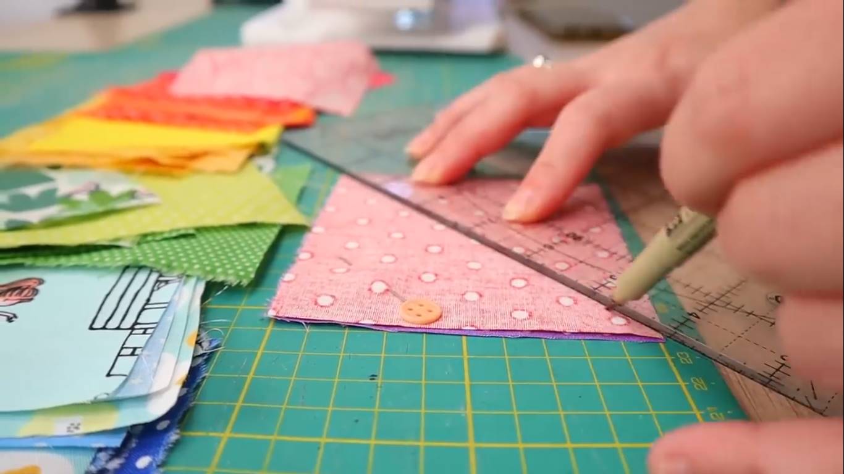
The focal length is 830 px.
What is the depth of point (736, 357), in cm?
20.4
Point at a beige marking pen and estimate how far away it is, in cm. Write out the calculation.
Pixel: (664, 254)
Edges: (613, 301), (708, 216)
Apparent span = √((708 − 613)² + (301 − 216)²) = 127 px
Physical span ≈ 3.1 cm
Depth = focal length × physical span ÷ apparent span = 830 × 3.1 ÷ 127 = 20.3 cm
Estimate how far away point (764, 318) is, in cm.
21.5
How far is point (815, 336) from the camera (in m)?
0.152
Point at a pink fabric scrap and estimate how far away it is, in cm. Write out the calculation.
Pixel: (448, 267)
Edges: (296, 260), (650, 308)
Apparent span = √((650 − 296)² + (308 − 260)²) = 357 px
Physical span ≈ 10.1 cm
Depth = focal length × physical span ÷ apparent span = 830 × 10.1 ÷ 357 = 23.5 cm
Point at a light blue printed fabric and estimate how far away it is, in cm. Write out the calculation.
Pixel: (160, 349)
Edges: (131, 397), (196, 278)
Apparent span = √((196 − 131)² + (397 − 278)²) = 136 px
Physical span ≈ 3.2 cm
Depth = focal length × physical span ÷ apparent span = 830 × 3.2 ÷ 136 = 19.5 cm
